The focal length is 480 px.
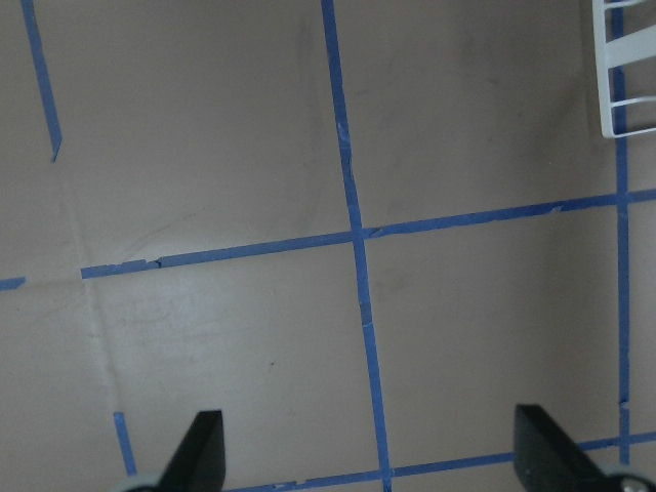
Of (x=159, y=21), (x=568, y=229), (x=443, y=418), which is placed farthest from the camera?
(x=443, y=418)

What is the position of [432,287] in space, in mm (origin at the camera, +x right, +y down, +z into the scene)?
(93, 38, 436)

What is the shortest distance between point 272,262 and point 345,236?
7.1 centimetres

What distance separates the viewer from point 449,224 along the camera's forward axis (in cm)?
42.5

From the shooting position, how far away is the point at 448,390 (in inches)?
17.94

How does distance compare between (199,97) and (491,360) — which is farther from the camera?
(491,360)

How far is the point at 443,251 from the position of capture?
430 millimetres

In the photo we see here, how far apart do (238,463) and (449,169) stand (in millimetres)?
345

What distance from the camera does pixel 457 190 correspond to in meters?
0.420

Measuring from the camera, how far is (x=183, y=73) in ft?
1.306

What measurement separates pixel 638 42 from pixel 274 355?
388 mm

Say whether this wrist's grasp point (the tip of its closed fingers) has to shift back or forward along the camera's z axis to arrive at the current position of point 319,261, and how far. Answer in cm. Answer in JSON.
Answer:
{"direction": "forward", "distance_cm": 27.0}

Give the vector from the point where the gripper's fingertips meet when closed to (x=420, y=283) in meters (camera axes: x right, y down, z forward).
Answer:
(0.071, -0.024, 0.275)

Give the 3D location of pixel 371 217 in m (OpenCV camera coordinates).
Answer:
(0.037, -0.025, 0.423)

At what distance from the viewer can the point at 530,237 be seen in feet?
1.405

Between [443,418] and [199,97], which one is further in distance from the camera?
[443,418]

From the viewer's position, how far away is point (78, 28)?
0.390 metres

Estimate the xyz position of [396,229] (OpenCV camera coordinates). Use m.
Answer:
(0.059, -0.015, 0.425)

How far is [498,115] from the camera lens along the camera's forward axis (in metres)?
0.408

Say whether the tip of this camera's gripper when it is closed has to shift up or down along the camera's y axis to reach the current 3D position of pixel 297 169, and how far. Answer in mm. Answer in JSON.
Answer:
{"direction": "up", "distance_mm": 124}

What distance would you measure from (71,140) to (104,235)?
85mm

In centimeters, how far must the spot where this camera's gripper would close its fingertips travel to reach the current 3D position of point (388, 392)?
30.9

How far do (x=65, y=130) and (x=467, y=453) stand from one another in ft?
1.561

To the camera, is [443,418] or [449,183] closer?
[449,183]

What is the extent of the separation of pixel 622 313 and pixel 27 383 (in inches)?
22.20

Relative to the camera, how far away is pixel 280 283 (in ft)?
1.423

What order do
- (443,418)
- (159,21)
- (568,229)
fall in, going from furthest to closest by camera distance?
1. (443,418)
2. (568,229)
3. (159,21)
